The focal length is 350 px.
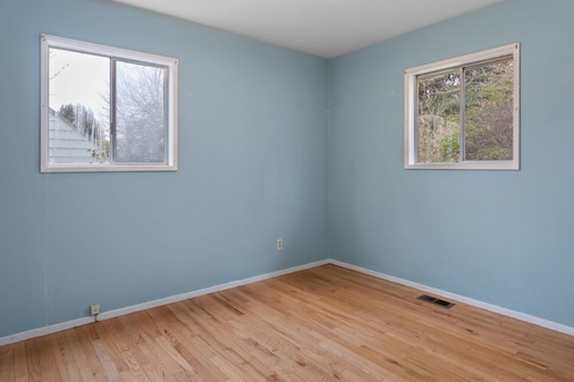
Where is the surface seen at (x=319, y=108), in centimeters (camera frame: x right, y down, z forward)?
(42, -107, 452)

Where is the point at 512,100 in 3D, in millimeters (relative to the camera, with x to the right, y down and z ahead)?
(1929, -782, 3008)

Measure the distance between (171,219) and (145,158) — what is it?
62cm

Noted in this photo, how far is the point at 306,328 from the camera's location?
9.40 feet

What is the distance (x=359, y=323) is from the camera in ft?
9.65

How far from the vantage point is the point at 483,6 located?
3041mm

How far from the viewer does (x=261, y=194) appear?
13.1 ft

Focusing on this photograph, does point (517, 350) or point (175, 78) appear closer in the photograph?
point (517, 350)

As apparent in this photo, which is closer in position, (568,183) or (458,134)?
(568,183)

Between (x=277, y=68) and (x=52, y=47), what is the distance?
2213 mm

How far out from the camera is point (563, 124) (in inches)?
106

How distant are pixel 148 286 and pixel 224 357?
46.7 inches

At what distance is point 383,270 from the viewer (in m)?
4.08

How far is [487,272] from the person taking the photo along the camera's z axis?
321 centimetres

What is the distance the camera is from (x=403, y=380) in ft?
7.13

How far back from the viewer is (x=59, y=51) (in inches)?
109

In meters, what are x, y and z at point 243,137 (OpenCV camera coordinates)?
(-0.48, -0.58, 3.81)

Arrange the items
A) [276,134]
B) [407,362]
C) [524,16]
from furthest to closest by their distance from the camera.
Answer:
[276,134] > [524,16] > [407,362]

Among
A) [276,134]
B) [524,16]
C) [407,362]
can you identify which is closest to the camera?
[407,362]

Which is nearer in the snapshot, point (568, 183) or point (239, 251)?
point (568, 183)

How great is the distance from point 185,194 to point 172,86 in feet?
3.38

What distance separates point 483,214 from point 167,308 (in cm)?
296

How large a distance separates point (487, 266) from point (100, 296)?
3345mm
